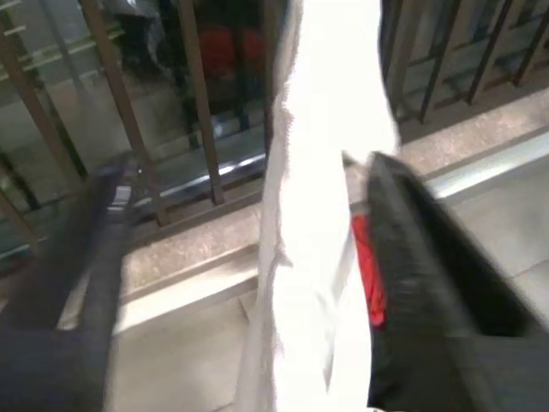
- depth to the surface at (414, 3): 101cm
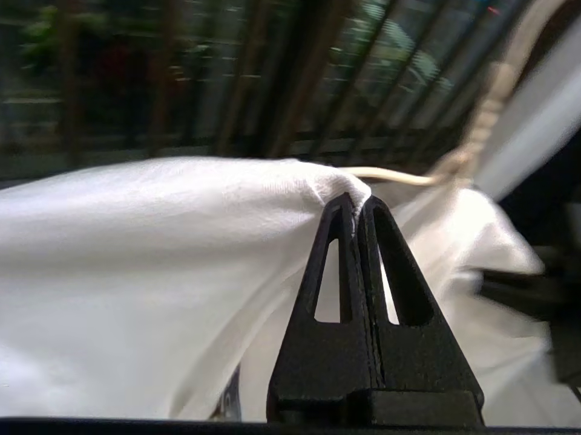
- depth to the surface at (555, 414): 122cm
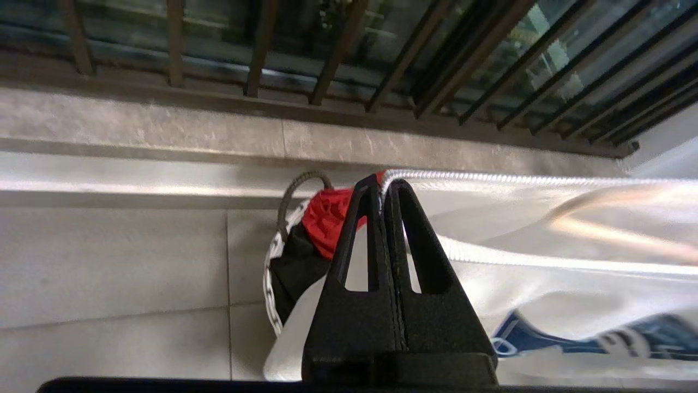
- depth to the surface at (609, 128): 107cm
